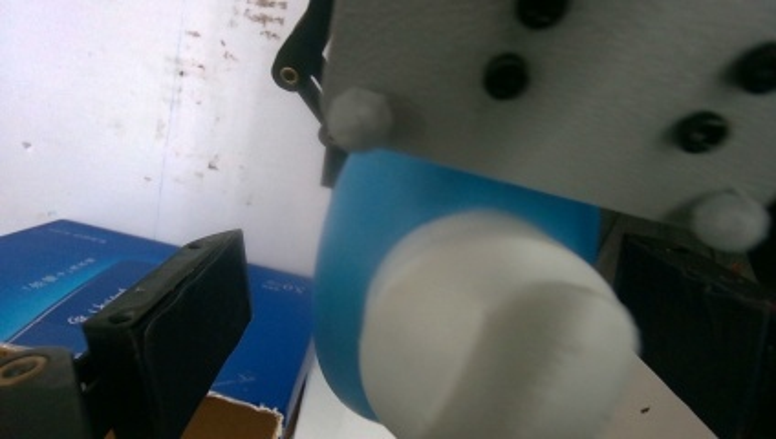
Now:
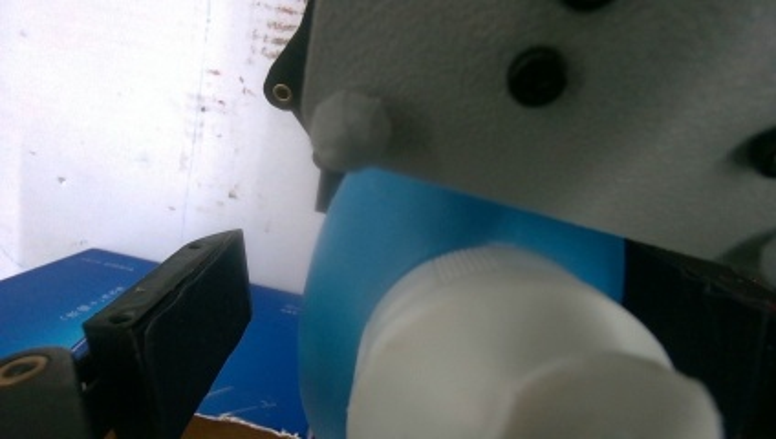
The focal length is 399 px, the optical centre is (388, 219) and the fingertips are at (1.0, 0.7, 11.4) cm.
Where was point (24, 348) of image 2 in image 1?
out of view
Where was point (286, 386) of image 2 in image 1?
[267, 362]
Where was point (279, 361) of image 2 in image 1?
[259, 336]
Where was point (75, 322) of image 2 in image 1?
[40, 293]
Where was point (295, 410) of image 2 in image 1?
[275, 384]
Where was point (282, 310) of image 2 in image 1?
[264, 285]
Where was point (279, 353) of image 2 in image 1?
[259, 328]
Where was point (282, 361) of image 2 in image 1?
[263, 336]
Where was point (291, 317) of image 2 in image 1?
[273, 292]
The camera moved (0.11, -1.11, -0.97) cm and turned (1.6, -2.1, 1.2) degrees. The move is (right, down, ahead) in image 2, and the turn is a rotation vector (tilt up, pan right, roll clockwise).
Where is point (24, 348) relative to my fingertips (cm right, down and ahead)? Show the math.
In image 1: out of view, so can't triangulate
Depth by eye ≈ 22.9 cm
Right of the camera ≈ -21.1 cm
Down from the camera ≈ 7.5 cm
From the fingertips = (right, down, depth) - fingertips = (-21.1, 7.5, 22.9) - (1.0, 0.7, 11.4) = (-22.1, 6.8, 11.5) cm
Between the fingers? no
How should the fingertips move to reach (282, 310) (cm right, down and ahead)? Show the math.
In image 1: (264, 285)
Lens distortion: small, but the shift is too small to rely on once the turn is undone
Depth by eye ≈ 33.9 cm
Right of the camera = (x - centre x) × depth / focal length = (282 - 388) × 33.9 / 399 = -9.0 cm
Down from the camera = (y - centre y) × depth / focal length = (310 - 219) × 33.9 / 399 = 7.7 cm
From the fingertips = (right, down, depth) - fingertips = (-9.0, 7.7, 33.9) - (1.0, 0.7, 11.4) = (-10.0, 7.0, 22.5) cm
Between the fingers? no
